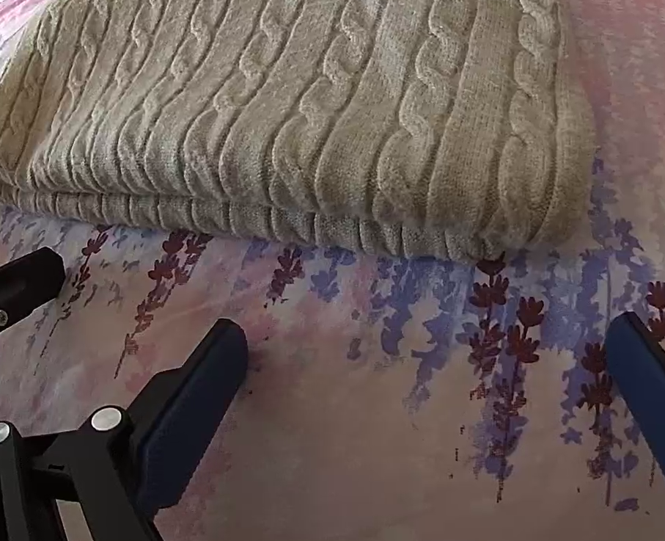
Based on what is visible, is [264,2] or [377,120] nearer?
[377,120]

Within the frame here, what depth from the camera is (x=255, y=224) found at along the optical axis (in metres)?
0.130

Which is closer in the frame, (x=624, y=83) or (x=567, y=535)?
(x=567, y=535)

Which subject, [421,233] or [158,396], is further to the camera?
[421,233]

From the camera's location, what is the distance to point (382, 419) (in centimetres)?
11.0

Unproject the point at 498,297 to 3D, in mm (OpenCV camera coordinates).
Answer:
(45, 8, 118)

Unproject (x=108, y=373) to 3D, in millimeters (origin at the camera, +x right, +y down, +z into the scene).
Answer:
(-70, 34, 127)

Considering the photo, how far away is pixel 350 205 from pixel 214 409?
0.058m

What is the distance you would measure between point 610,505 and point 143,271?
153mm

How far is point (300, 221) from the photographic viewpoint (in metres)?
0.124

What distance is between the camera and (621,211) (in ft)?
0.399

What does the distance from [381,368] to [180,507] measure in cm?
6.8

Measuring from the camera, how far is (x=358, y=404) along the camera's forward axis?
0.371 ft

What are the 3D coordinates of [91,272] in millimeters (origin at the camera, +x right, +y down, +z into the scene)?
(-88, 4, 149)

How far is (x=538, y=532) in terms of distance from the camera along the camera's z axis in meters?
0.088

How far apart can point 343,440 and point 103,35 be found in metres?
0.169

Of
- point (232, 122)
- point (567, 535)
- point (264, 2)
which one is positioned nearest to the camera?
point (567, 535)

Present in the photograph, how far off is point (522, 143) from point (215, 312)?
0.097m

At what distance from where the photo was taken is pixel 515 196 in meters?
0.089

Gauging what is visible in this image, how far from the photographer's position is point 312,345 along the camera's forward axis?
123mm

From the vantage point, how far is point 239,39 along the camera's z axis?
13.3 centimetres

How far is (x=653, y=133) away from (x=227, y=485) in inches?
7.23

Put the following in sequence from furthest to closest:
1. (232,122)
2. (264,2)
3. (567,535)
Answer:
(264,2) > (232,122) > (567,535)
